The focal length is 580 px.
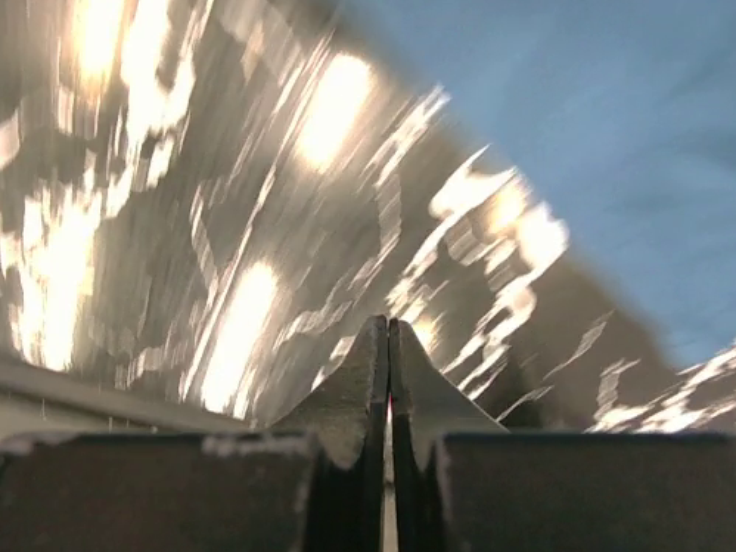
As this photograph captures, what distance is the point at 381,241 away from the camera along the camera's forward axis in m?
0.261

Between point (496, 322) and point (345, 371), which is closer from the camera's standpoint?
point (345, 371)

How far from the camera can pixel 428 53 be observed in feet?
0.680

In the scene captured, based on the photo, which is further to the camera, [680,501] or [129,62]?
[129,62]

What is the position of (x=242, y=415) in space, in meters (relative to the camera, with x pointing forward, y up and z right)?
(0.340, -0.080, -0.072)

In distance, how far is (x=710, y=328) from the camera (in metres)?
0.292

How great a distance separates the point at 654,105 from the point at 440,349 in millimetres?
154

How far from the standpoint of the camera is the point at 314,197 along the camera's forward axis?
9.73 inches

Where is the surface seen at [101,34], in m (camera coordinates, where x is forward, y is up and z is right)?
(0.206, 0.086, -0.095)

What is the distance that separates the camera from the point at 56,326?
298mm

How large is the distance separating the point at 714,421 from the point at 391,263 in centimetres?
23.0

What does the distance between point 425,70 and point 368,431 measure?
0.165m

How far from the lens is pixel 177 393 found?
0.329m

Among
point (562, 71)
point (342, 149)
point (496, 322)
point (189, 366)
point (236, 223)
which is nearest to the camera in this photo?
point (562, 71)

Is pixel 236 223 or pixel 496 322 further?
pixel 496 322

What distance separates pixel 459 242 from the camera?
10.25 inches

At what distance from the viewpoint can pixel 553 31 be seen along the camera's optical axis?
0.201m

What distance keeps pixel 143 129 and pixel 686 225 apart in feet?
0.773

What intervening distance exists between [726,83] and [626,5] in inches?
2.12

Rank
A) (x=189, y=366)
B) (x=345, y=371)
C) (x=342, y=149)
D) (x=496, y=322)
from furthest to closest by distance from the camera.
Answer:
(x=189, y=366) > (x=496, y=322) > (x=342, y=149) > (x=345, y=371)

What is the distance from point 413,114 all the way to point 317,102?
3.7 cm

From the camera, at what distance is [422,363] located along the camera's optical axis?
11.1cm

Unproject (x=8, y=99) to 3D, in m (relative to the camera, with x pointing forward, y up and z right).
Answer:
(0.222, 0.067, -0.137)
